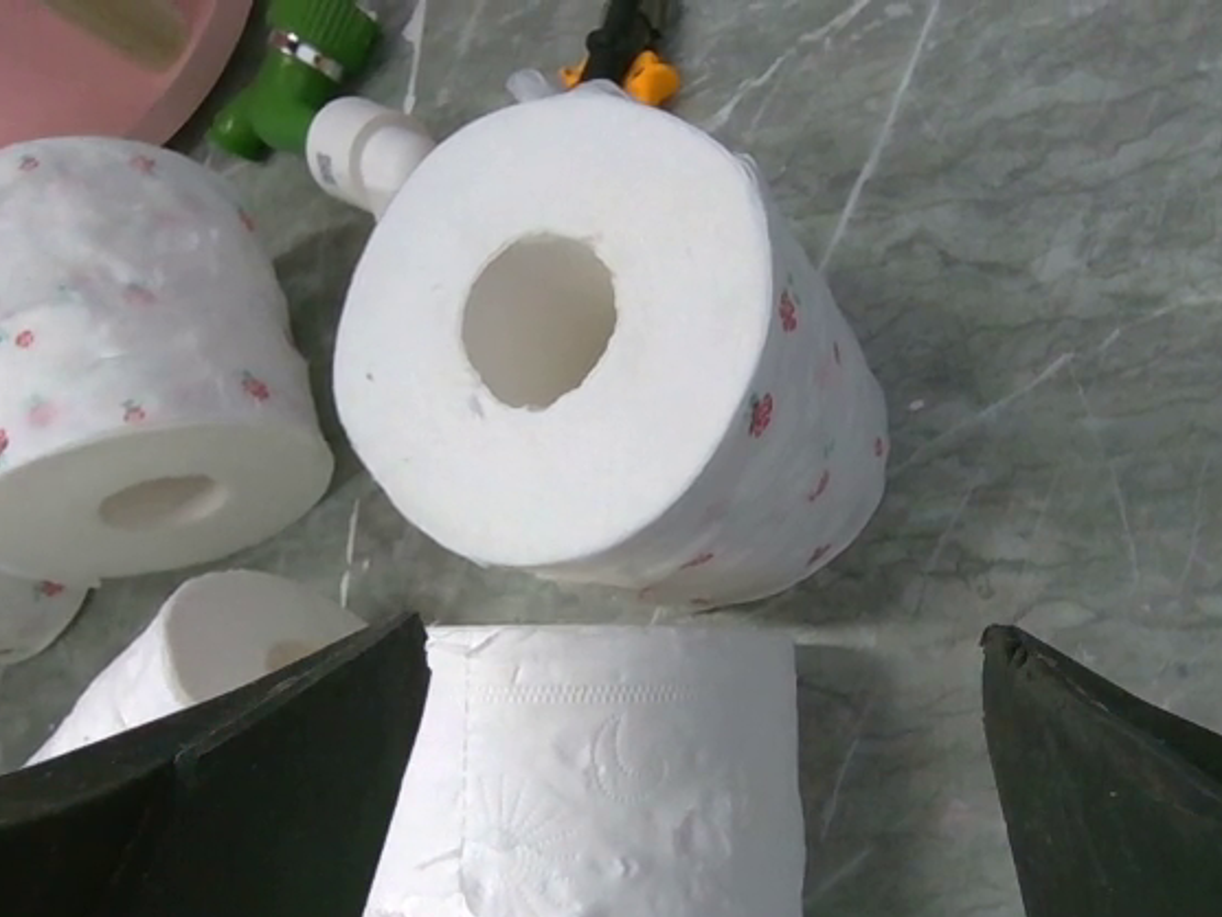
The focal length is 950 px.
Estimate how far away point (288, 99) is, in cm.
37.4
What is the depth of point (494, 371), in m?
0.216
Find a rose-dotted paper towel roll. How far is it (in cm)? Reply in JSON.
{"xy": [137, 450], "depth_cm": 29.0}
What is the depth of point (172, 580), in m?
0.390
